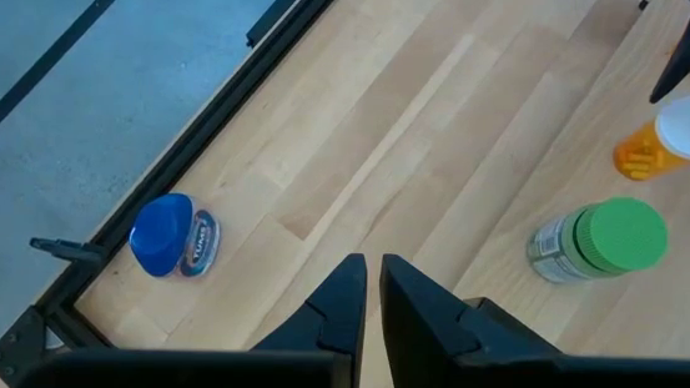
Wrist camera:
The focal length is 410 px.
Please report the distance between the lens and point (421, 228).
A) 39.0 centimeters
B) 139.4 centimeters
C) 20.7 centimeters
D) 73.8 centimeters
A
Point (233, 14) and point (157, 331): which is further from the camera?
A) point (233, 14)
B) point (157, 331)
A
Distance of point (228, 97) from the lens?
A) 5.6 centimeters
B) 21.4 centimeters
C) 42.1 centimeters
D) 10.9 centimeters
C
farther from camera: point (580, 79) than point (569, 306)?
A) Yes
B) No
A
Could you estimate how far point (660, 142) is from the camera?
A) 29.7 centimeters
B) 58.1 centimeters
A
